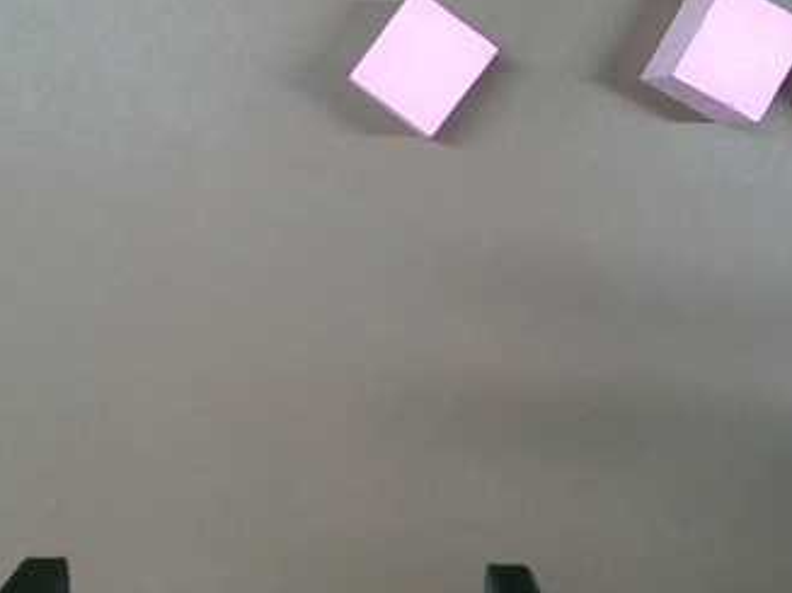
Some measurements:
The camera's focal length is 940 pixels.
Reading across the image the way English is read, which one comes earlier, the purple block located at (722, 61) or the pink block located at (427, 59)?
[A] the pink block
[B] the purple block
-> [A] the pink block
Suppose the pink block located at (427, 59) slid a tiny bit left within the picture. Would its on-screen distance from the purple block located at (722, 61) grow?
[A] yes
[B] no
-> [A] yes
